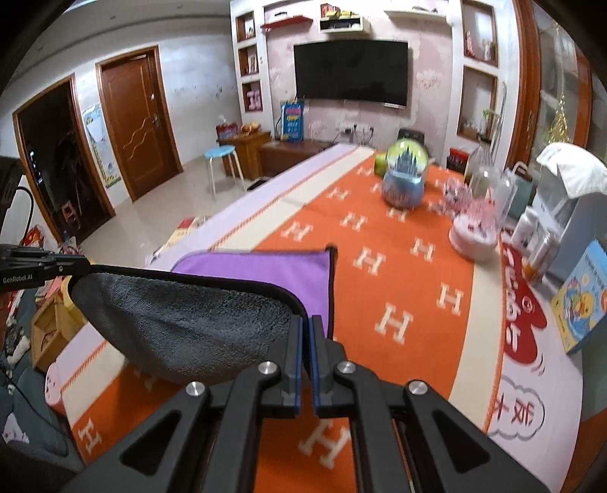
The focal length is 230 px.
Range to pixel (x=131, y=152)? about 2.25 meters
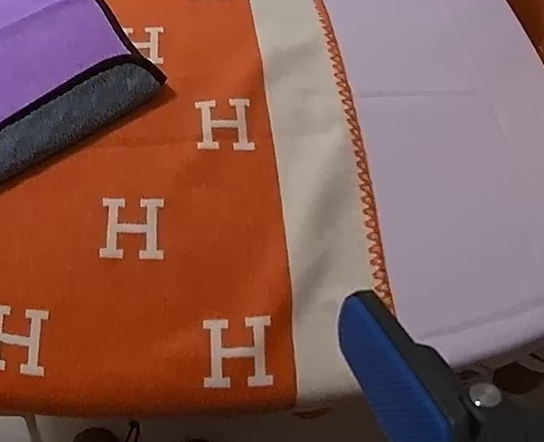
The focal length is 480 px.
Range to pixel (x=36, y=368)? about 0.27 meters
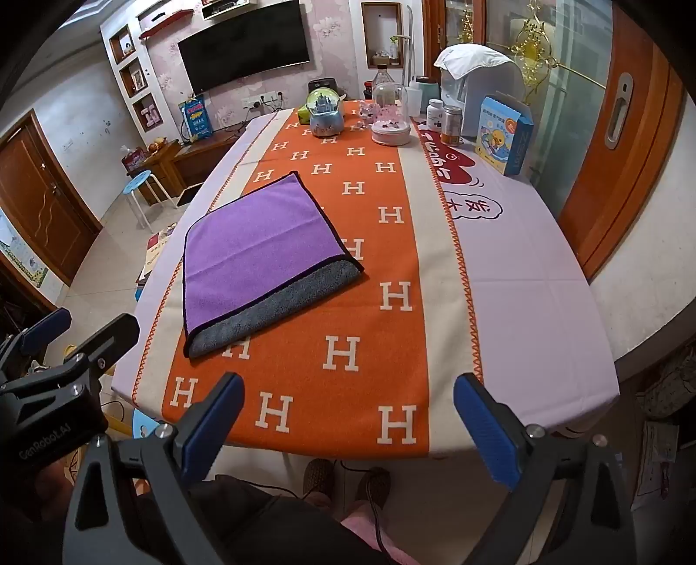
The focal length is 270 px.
Range to pixel (x=202, y=181)? about 2.11 meters
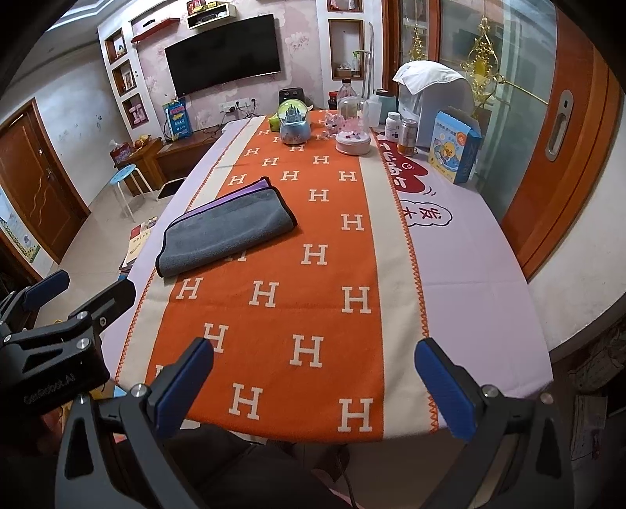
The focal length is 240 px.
Range to pixel (x=212, y=152)? about 0.75 meters
